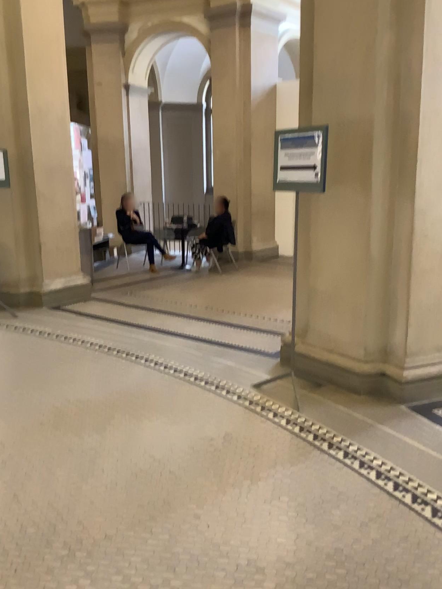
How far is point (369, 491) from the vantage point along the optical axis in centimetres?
276

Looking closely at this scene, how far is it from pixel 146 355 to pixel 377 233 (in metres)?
2.16

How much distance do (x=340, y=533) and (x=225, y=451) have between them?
0.89 meters

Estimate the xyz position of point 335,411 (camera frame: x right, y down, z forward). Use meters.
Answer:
(0.74, 0.76, 3.69)

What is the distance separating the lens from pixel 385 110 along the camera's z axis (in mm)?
3688

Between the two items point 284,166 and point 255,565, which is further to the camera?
point 284,166

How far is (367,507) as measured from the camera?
263 cm

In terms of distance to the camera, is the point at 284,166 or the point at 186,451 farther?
the point at 284,166

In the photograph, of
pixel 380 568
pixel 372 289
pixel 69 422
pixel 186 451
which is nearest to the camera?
pixel 380 568

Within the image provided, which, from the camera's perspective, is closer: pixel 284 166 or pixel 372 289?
pixel 284 166

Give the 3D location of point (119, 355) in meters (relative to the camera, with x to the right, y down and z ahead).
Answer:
(-0.87, 0.52, 4.83)

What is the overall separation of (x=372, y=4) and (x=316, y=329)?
2270 millimetres

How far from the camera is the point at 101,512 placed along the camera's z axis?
260cm

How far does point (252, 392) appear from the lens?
4.01 meters

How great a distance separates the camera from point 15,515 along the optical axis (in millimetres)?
2588

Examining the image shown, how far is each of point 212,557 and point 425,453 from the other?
1.41 meters

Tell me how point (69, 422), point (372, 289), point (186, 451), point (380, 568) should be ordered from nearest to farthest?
1. point (380, 568)
2. point (186, 451)
3. point (69, 422)
4. point (372, 289)

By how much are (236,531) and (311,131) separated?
2.40 m

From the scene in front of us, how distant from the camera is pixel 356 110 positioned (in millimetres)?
3771

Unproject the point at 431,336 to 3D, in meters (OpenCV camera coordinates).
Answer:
(1.45, 0.29, 3.92)

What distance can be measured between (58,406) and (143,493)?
129 cm

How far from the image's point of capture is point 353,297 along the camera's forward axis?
4028 millimetres

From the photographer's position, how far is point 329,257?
4.19m
